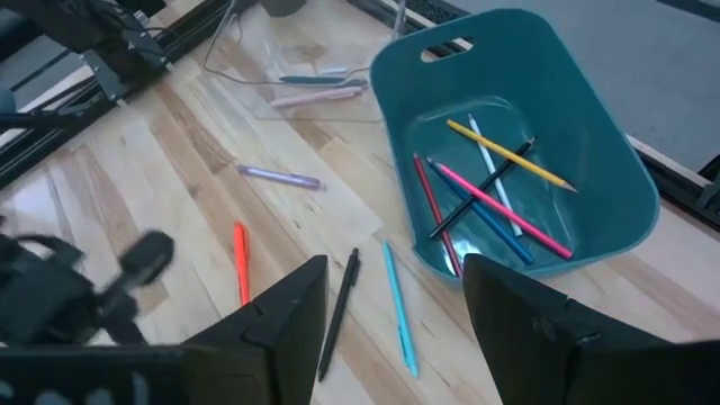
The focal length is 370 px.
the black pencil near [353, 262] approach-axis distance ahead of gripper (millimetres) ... 272
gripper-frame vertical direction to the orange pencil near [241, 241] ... down
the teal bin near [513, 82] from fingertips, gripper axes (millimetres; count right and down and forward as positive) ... 170, -40, 359
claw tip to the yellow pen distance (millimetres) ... 380
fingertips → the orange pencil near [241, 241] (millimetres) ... 389
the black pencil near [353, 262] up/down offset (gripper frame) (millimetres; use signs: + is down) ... 153
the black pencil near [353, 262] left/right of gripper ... left
